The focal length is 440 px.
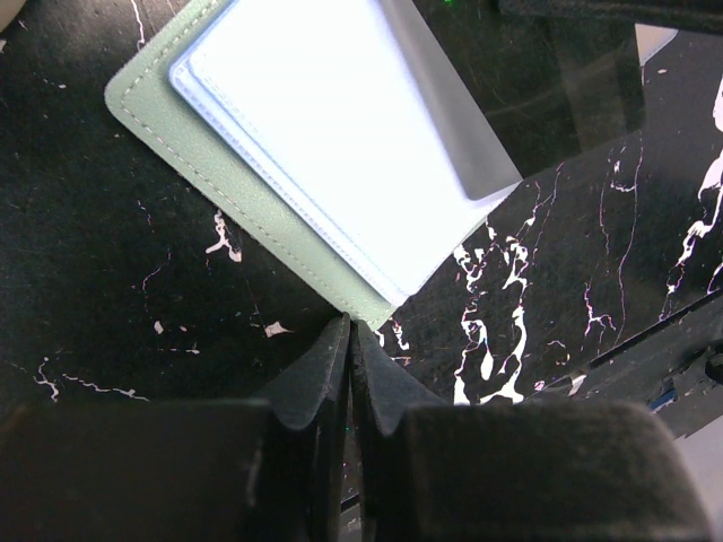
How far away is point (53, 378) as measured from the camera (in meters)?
0.12

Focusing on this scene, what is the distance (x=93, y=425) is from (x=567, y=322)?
20.8cm

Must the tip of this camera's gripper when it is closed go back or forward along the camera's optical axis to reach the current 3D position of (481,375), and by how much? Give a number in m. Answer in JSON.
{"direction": "forward", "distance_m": 0.043}

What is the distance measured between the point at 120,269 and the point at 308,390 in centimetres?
6.3

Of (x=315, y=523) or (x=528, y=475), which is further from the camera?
(x=315, y=523)

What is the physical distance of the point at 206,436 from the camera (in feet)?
0.11

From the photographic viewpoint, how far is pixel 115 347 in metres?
0.12

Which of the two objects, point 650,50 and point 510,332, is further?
point 510,332

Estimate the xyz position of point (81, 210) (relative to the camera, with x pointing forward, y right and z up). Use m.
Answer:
(0.104, -0.065, 0.015)

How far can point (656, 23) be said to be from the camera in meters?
0.09

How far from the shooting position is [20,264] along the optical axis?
0.340 ft

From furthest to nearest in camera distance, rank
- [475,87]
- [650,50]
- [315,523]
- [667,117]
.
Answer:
[667,117] → [650,50] → [475,87] → [315,523]

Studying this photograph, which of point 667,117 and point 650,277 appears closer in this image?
point 667,117

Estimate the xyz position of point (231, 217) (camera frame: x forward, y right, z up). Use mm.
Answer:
(122, -34, 16)

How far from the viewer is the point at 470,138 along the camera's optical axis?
0.13m

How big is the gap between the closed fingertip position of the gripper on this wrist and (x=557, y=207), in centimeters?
9.4

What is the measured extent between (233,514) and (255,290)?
0.10m

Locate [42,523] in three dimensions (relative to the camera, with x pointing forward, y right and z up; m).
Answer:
(0.029, -0.021, -0.016)

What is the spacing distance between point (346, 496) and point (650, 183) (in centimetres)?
18.7

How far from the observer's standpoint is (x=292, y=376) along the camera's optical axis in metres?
0.10

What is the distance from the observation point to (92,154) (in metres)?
0.10

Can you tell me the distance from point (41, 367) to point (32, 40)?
0.258ft

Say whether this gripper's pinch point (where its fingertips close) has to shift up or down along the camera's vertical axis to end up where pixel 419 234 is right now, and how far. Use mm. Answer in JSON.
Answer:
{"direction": "up", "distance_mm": 31}

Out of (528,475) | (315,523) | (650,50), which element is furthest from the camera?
(650,50)

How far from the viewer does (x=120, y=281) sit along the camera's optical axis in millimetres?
115

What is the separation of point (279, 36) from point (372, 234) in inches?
2.27

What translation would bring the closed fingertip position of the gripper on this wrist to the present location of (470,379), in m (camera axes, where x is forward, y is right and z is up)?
(0.042, 0.052, -0.027)
